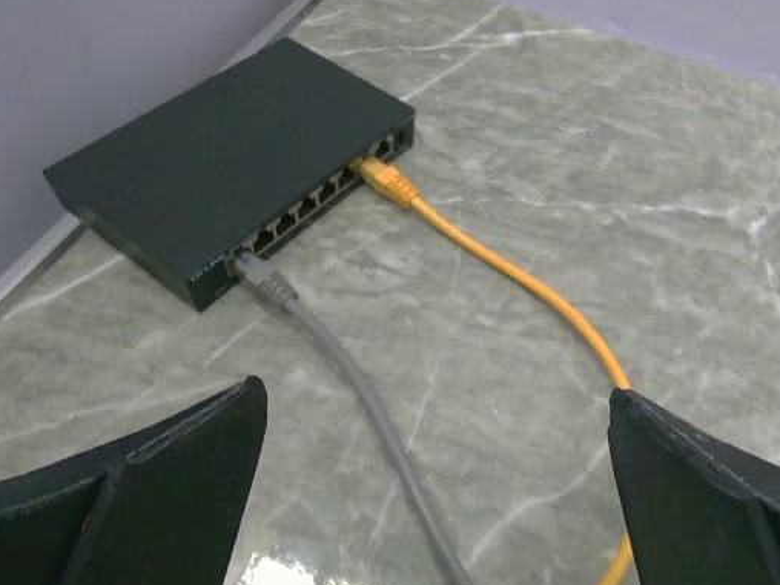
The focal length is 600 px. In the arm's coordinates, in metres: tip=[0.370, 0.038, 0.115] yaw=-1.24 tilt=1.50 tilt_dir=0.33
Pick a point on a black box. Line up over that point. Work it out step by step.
Black box: pixel (226, 169)
Where the gripper would land: (412, 527)
Gap right in the picture ≈ -0.103 m
Gap up in the picture ≈ 0.159 m
Picture right, in the arm's axes = (cos(yaw), sin(yaw)) = (cos(-1.24), sin(-1.24)) = (0.325, -0.946)
Picture up, in the arm's axes = (-sin(yaw), cos(yaw)) = (0.946, 0.325)
Move = gap right × picture right + gap up × picture up = -0.103 × (0.325, -0.946) + 0.159 × (0.946, 0.325) = (0.117, 0.149) m
Target = tip + move = (0.370, 0.038) + (0.117, 0.149) = (0.487, 0.187) m
Distance to move = √(0.117² + 0.149²) = 0.189 m
Already lined up (within 0.02 m)? 0.189 ≥ 0.02, so no
